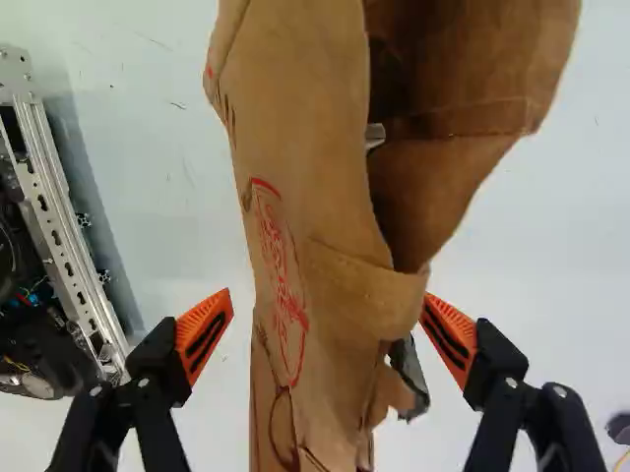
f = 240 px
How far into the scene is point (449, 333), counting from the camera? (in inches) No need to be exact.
5 in.
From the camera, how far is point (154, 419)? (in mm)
89 mm.
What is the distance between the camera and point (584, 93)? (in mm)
273 mm.
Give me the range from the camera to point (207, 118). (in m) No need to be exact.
0.33 m.
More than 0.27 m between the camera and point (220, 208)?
Yes.
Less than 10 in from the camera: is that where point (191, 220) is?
No.
